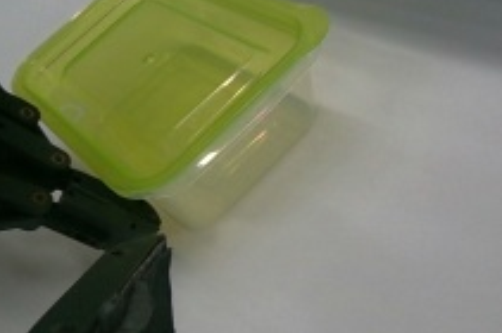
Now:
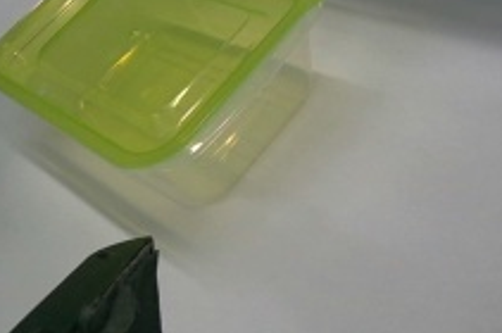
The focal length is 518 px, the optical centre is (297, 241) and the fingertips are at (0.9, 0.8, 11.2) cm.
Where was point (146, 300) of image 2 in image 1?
[160, 297]
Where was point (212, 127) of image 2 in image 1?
[218, 149]
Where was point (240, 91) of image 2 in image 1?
[245, 116]
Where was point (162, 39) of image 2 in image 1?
[182, 60]
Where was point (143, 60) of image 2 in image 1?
[161, 81]
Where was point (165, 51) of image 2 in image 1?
[182, 72]
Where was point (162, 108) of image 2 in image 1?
[173, 129]
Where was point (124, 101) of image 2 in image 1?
[138, 121]
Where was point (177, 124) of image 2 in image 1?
[185, 146]
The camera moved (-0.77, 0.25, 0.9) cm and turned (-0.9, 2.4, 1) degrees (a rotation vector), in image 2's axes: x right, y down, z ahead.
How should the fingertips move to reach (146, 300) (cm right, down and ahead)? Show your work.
Match in image 1: (160, 297)
Lens distortion: small
Corrected for the turn = (160, 297) rotated by (0.9, -2.4, -1) degrees = (138, 292)
Shift in x = 138 - 146 = -8 px, too small to triangulate
Depth by eye: about 8.9 cm
Right of the camera = (x - centre x) * depth / focal length = (146 - 297) * 8.9 / 518 = -2.6 cm
Down from the camera = (y - centre y) * depth / focal length = (300 - 241) * 8.9 / 518 = 1.0 cm
From the fingertips = (right, down, depth) - fingertips = (-2.6, 1.0, 8.9) - (0.9, 0.8, 11.2) = (-3.5, 0.2, -2.3) cm
Would the fingertips close on that exact spot? maybe
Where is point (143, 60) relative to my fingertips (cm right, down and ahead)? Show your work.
Match in image 1: (161, 81)
Lens distortion: small
Corrected for the turn = (161, 81) rotated by (0.9, -2.4, -1) degrees = (134, 73)
Shift in y = 73 - 60 = 13 px
Pixels from centre = 73 - 241 = -168 px
Depth = (focal length * move down - pixels from centre * move ahead) / shift = (518 * 0.25 - (-168) * 0.9) / 13 = (129.5 - (-151.2)) / 13 = 280.7 / 13 = 21.6 cm
Right of the camera = (x - centre x) * depth / focal length = (143 - 297) * 21.6 / 518 = -6.4 cm
Down from the camera = (y - centre y) * depth / focal length = (60 - 241) * 21.6 / 518 = -7.5 cm
From the fingertips = (right, down, depth) - fingertips = (-6.4, -7.5, 21.6) - (0.9, 0.8, 11.2) = (-7.3, -8.3, 10.4) cm
Would the fingertips close on that exact spot? no
